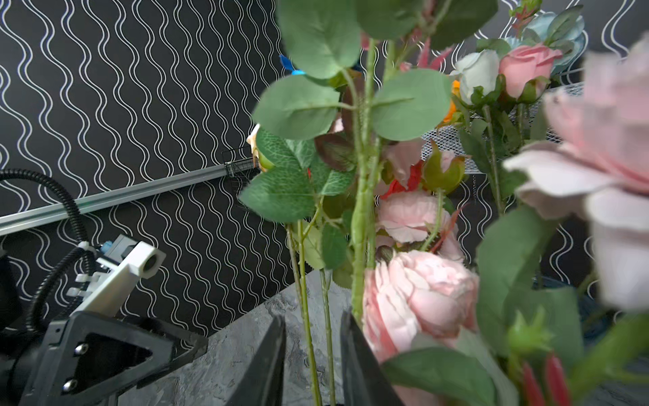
fingertips to the green stem near (485, 109) along approach axis: 22.3 cm.
offset from gripper axis to the green stem near (485, 109): 19.9 cm right and 5.7 cm up.
